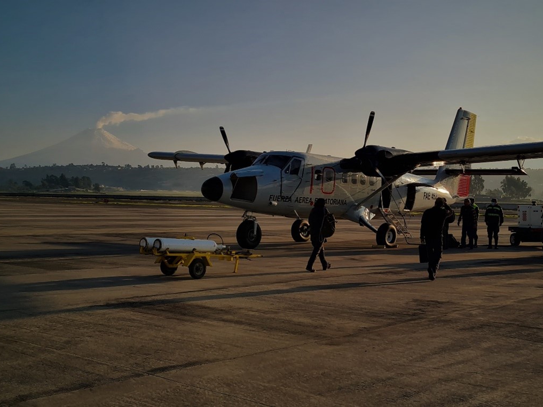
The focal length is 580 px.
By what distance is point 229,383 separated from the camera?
564 cm

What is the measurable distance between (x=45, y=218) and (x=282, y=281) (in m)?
26.9

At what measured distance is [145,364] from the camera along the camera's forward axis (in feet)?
20.5

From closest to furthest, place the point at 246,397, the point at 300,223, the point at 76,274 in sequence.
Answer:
1. the point at 246,397
2. the point at 76,274
3. the point at 300,223

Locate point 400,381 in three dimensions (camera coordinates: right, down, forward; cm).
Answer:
(130, 179, 576)

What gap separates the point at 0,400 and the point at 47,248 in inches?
568

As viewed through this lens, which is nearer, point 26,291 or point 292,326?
point 292,326

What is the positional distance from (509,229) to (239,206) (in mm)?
12289

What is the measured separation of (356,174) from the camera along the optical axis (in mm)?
23158

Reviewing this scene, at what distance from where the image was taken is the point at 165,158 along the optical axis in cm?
3179

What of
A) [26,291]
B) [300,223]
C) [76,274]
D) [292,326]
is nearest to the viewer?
[292,326]

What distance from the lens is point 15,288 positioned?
11.0 metres

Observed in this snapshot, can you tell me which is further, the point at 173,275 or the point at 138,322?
the point at 173,275

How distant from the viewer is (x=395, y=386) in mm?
5575

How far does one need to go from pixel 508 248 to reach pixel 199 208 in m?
49.7

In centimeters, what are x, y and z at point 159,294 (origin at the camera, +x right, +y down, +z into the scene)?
(-202, 166, 1067)

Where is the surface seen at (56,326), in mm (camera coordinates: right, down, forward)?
(-2890, 1661, 7972)

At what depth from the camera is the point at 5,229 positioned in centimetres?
2622

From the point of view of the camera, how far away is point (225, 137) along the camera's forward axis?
83.7 ft

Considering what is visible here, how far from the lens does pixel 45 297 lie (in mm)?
10158

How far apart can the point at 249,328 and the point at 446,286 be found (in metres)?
5.98

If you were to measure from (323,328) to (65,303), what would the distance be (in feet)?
14.2

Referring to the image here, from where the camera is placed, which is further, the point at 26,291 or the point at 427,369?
the point at 26,291
